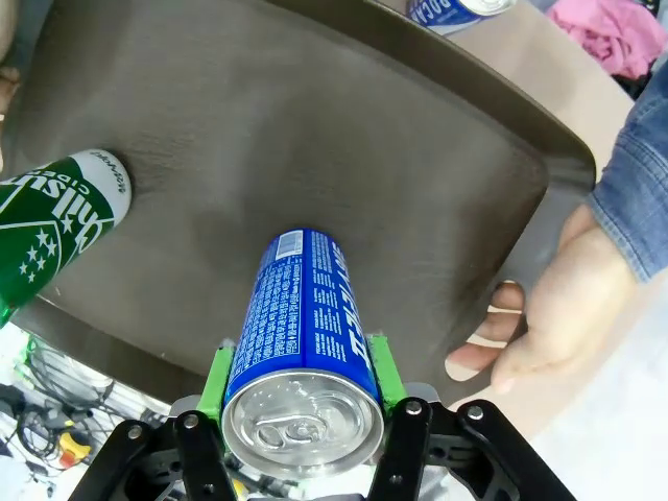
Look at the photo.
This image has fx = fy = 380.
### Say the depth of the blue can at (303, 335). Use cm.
Relative to the camera, the blue can at (303, 335) sits at a depth of 11.5 cm.

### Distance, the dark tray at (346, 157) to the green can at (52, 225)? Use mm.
The straight-line distance between the dark tray at (346, 157) and the green can at (52, 225) is 156 mm.

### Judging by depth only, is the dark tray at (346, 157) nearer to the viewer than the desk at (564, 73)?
yes

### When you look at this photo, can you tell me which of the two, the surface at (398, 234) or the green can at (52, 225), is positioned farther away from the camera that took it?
Of the pair the surface at (398, 234) and the green can at (52, 225), the one farther out is the surface at (398, 234).

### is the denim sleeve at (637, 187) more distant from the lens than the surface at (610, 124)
no

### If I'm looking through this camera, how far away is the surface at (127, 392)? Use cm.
The camera is separated from the surface at (127, 392) by 68.3 cm.

